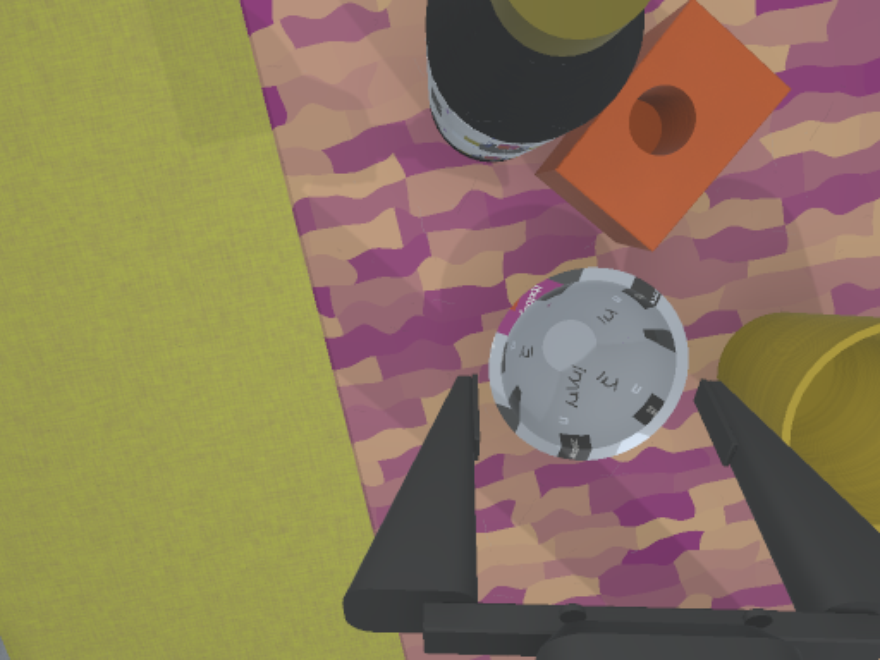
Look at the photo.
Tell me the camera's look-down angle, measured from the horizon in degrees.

78°.

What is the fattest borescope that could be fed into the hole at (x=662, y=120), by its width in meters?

0.024 metres.

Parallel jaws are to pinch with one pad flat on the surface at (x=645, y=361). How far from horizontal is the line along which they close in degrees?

33°.

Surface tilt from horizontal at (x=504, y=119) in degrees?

66°.

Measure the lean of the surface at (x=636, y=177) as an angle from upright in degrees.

90°.

